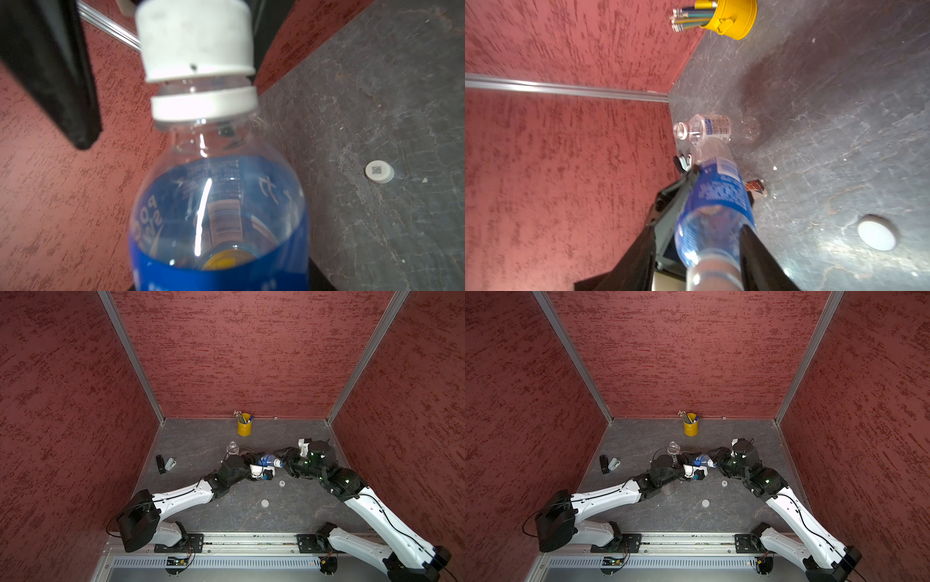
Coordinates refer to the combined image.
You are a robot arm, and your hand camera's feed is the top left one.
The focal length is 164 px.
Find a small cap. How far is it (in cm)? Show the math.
Location: (379, 171)
Endpoints: (374, 182), (385, 162)
Size in the image = √((385 - 374)² + (182 - 162)²) = 23 px
Physical size ≈ 3.1 cm
Depth = focal length × physical size / size in the image = 164 × 3.1 / 23 = 22.1 cm
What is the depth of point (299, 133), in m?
0.409
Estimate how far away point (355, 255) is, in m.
0.233
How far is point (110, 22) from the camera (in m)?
0.591
